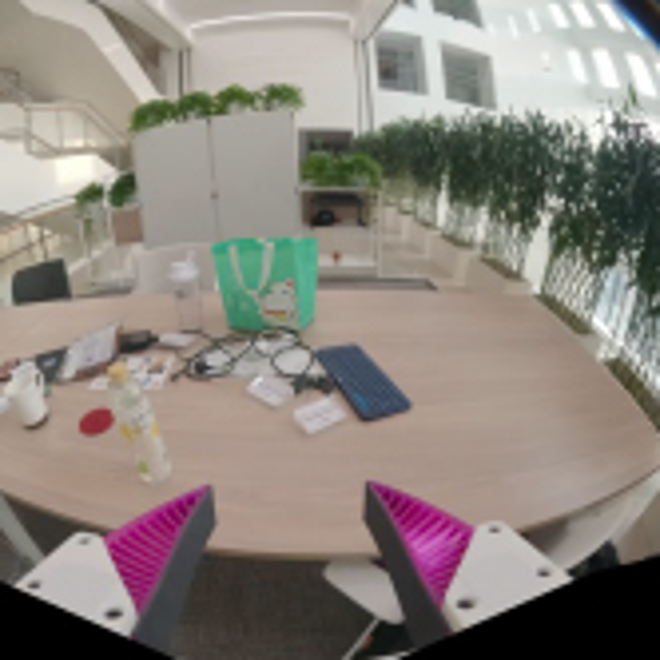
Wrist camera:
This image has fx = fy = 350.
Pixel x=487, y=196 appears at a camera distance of 303.0 centimetres.
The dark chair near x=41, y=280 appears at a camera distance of 150.0 centimetres.
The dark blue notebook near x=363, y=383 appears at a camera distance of 76.3 centimetres.
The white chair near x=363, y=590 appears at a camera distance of 39.9 centimetres.
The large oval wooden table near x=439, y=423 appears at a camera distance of 66.1 centimetres.
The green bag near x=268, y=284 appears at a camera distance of 91.1 centimetres.
